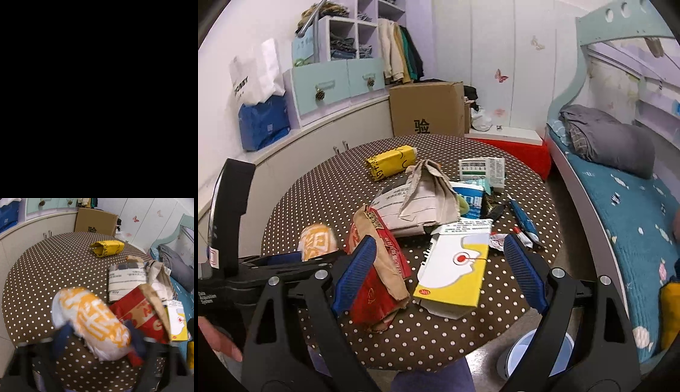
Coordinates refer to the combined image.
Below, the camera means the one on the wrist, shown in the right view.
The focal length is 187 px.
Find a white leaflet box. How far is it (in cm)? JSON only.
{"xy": [483, 170], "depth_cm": 29.5}
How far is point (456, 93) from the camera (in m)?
1.045
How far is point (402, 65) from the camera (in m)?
1.141
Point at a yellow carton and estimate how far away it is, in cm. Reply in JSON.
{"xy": [390, 162], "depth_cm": 34.6}
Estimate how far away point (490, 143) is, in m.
1.467
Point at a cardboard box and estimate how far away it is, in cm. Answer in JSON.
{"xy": [426, 108], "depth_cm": 109.1}
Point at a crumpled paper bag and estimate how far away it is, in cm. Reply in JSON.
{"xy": [426, 193], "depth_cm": 23.0}
